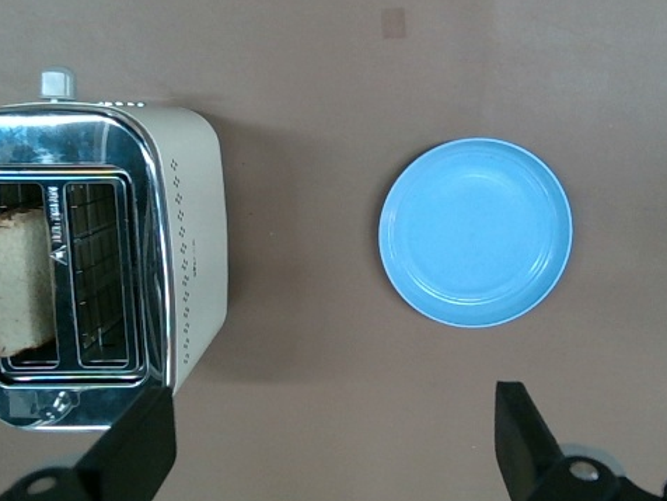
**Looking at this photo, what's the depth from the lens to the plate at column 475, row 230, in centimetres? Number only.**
56.9

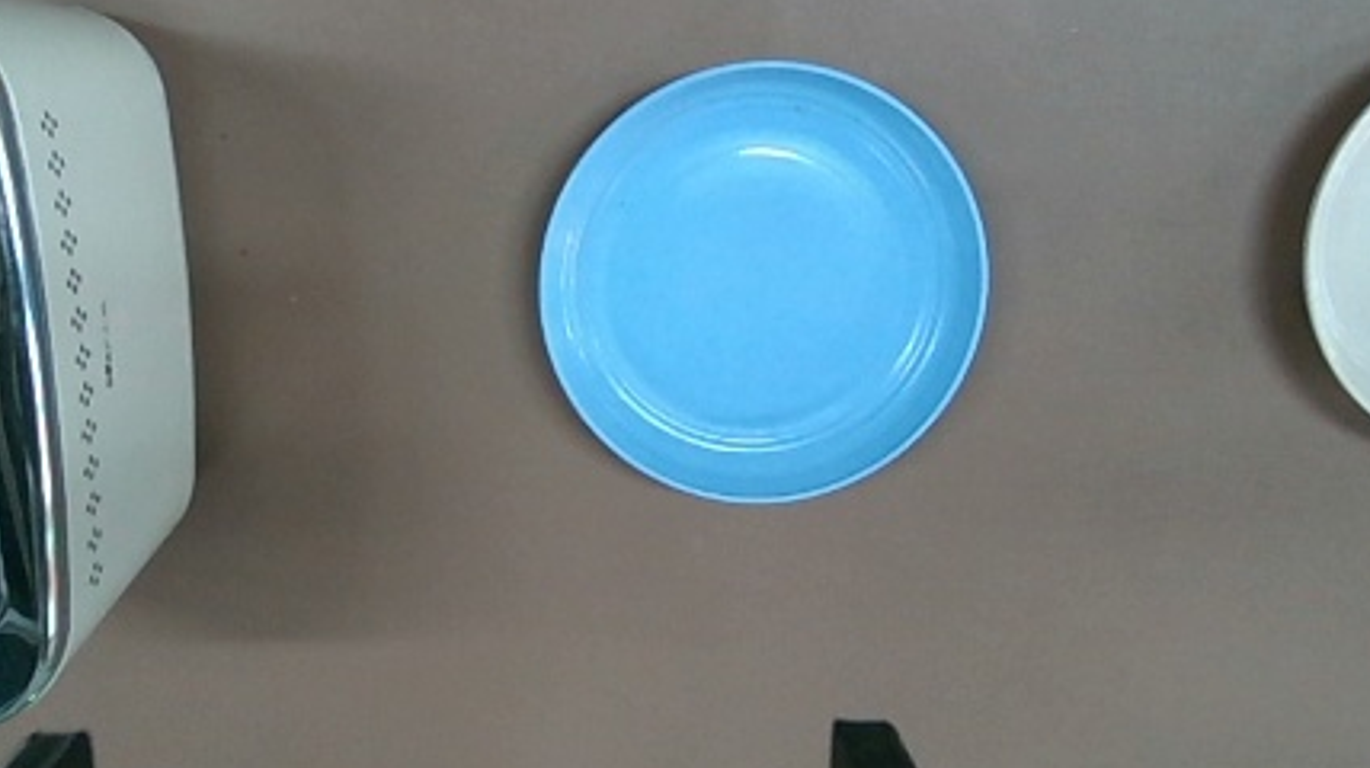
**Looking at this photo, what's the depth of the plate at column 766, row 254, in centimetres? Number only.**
56.0

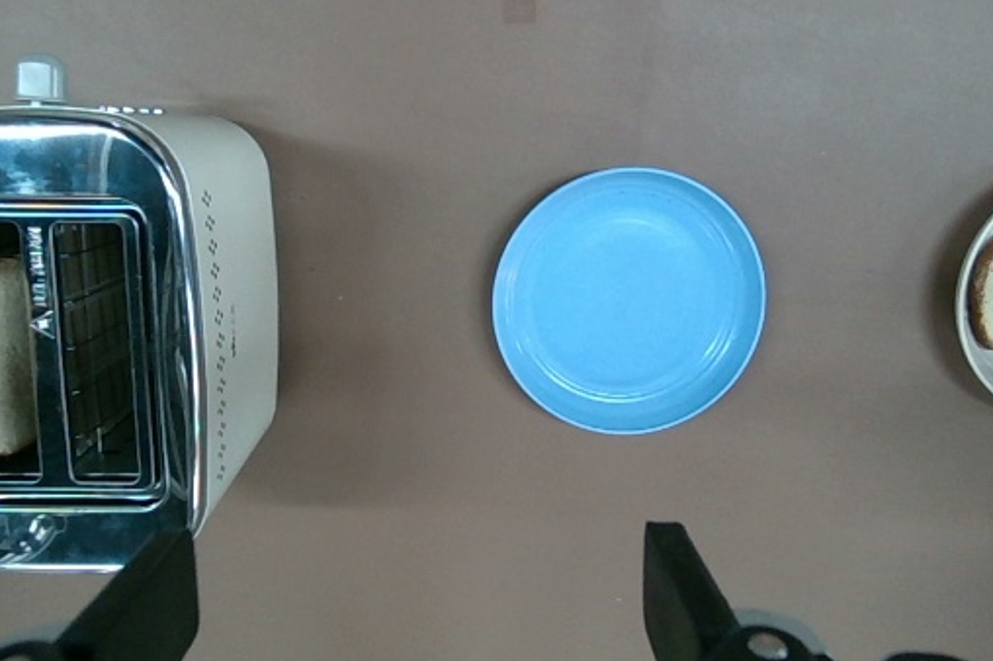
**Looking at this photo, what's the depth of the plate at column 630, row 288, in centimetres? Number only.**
56.1

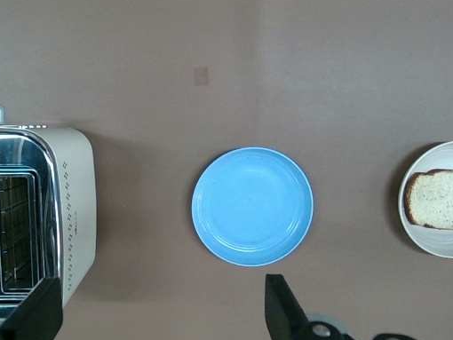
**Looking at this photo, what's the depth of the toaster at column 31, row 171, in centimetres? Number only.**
38.7

